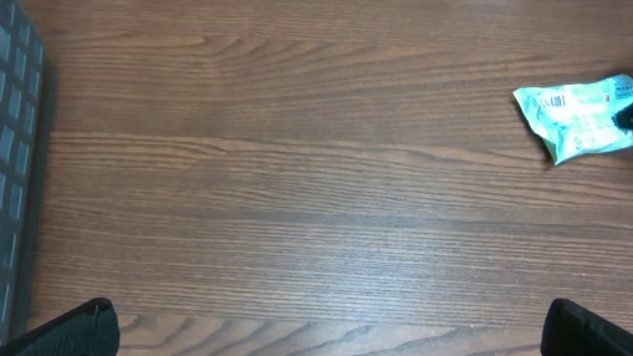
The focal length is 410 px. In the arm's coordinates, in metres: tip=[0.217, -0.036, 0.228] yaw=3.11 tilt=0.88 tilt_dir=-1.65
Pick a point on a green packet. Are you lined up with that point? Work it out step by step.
Green packet: pixel (568, 110)
Going straight down, the gripper lands at: (302, 348)
Gap right in the picture ≈ 0.257 m
Gap up in the picture ≈ 0.218 m
Picture right, in the arm's axes = (cos(yaw), sin(yaw)) = (cos(3.11), sin(3.11)) = (-1.000, 0.032)
Picture up, in the arm's axes = (-sin(yaw), cos(yaw)) = (-0.032, -1.000)
Move = gap right * picture right + gap up * picture up = 0.257 * (-1.000, 0.032) + 0.218 * (-0.032, -1.000) = (-0.264, -0.210) m
Target = tip + move = (0.217, -0.036) + (-0.264, -0.210) = (-0.047, -0.246) m
Length of the move = sqrt((-0.264)^2 + (-0.210)^2) = 0.337 m
Lined up (within 0.02 m)? 0.337 >= 0.02, so no
